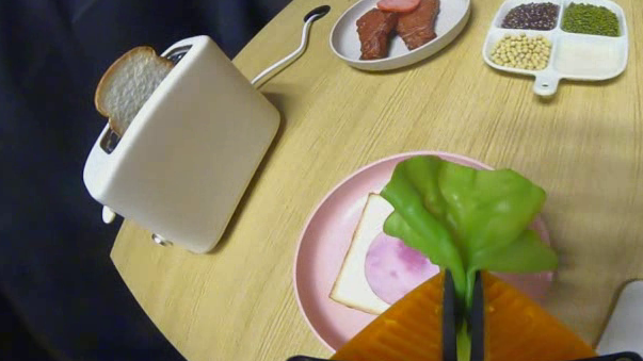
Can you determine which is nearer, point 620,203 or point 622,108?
point 620,203

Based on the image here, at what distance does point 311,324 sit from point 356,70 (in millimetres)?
345

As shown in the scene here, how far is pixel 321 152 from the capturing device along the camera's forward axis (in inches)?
15.32

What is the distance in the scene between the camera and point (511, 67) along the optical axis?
28.9 centimetres

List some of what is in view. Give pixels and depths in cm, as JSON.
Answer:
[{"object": "crinkled bright-green leafy greens", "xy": [467, 214], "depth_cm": 15.0}, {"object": "cream-coloured toaster", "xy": [190, 145], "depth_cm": 33.9}, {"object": "round pink slice", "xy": [374, 253], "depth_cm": 26.0}, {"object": "round pink plate", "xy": [316, 247], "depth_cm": 30.2}]

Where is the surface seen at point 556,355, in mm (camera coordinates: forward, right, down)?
(71, 57, 61)

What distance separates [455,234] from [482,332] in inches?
2.48

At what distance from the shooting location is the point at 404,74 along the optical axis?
0.39m

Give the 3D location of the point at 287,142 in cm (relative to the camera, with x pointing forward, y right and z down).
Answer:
(42.8, -4.3, -5.1)

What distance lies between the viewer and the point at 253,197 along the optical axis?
413mm

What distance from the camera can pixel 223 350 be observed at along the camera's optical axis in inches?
13.37

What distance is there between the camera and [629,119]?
0.686ft

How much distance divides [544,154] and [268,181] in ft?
0.97

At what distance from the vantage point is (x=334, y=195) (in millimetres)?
308

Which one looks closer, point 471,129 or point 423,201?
point 423,201

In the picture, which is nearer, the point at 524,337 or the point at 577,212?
the point at 524,337

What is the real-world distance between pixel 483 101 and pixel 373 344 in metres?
0.30

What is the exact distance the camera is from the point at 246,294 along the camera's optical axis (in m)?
0.35
